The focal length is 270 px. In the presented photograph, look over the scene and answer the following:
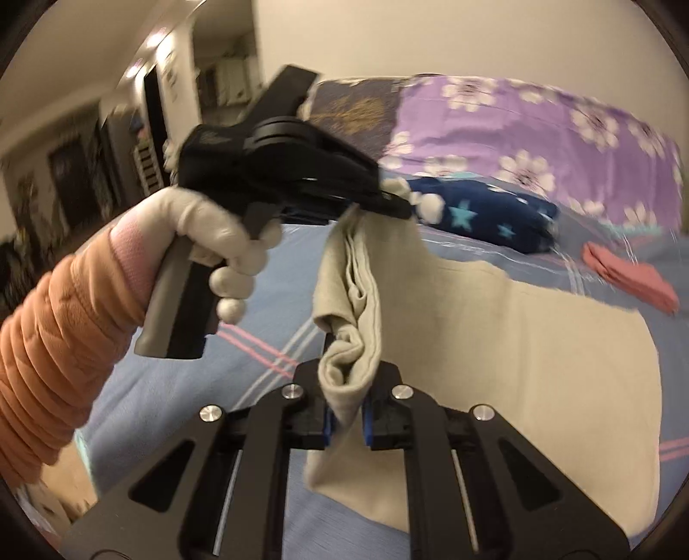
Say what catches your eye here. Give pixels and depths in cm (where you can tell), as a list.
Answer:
- bed [181,401]: 19.7 cm
- cloth [353,328]: 10.6 cm
- orange sleeve [48,345]

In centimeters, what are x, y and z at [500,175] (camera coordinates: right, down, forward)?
(58.2, -36.9, 82.1)

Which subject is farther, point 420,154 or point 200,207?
point 420,154

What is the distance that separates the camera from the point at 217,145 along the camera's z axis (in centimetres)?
10.7

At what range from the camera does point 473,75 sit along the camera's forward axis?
2.798ft

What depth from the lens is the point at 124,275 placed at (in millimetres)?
103

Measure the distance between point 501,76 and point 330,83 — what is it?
88.6 cm

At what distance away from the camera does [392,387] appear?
8.4cm

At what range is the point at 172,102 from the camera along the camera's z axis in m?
2.28

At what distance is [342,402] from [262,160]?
0.11m

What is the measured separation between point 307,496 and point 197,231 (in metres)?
0.18

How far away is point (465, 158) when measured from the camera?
0.89 meters

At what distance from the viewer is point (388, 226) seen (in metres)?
0.20

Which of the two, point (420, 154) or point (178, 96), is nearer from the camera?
point (420, 154)

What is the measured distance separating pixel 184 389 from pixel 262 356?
0.09m

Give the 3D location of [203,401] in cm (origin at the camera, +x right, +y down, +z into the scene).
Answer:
(-13.3, 12.0, 19.9)

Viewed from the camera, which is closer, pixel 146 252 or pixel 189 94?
pixel 146 252

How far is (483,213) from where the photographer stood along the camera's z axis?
0.40 m
